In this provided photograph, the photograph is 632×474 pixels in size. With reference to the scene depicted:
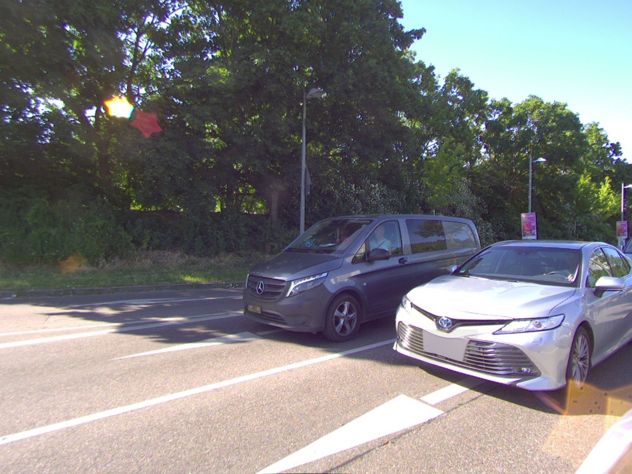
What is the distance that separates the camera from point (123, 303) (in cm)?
814

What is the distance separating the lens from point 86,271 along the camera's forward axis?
11.4 meters

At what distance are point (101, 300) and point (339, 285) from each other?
5.97 m

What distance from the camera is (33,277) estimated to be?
10.3m

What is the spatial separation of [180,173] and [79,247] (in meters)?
3.68

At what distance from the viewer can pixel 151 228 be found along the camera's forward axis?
1397cm

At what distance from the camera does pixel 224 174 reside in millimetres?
14213

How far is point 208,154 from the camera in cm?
1305

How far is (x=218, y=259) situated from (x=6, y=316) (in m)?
7.60

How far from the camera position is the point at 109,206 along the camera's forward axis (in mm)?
14506

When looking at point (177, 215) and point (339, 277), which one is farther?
point (177, 215)

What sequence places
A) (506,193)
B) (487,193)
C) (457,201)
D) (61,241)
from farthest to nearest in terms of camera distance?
(506,193) → (487,193) → (457,201) → (61,241)

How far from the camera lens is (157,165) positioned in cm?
1163

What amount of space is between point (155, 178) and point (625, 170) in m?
55.3

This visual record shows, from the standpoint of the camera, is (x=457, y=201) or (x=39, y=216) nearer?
(x=39, y=216)

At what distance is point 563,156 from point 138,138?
1094 inches

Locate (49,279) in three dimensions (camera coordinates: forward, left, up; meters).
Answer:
(10.07, 6.91, -1.06)

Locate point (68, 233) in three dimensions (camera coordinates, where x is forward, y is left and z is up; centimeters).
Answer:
(1213, 776, 12)

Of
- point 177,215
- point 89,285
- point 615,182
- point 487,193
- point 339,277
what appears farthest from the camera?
point 615,182

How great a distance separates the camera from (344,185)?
2003cm

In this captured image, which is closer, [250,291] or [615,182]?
[250,291]

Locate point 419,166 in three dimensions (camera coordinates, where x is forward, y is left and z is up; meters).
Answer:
(25.25, -6.64, 4.36)

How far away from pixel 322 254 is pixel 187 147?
10203mm
